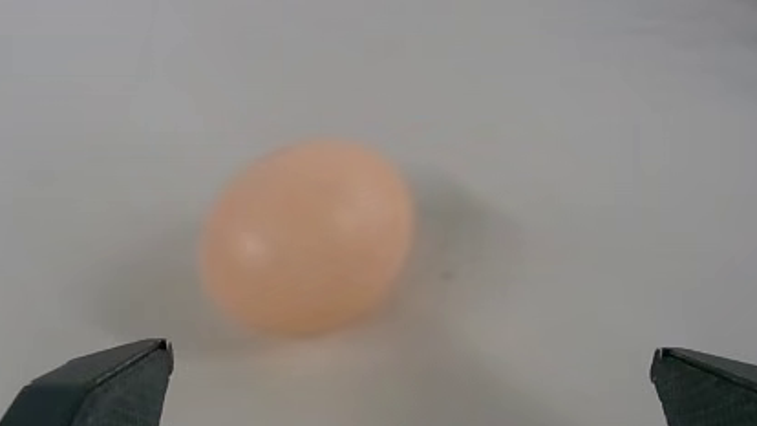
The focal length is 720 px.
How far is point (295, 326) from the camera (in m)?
0.148
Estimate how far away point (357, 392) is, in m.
0.139
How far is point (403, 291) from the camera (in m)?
0.154
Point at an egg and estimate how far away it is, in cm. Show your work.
Position in the image: (309, 233)
Endpoints: (202, 238), (412, 238)
Size in the image = 412 - 202 = 210 px
Physical size ~ 4.5 cm
Distance from the camera = focal length * physical size / size in the image = 720 * 4.5 / 210 = 15.4 cm
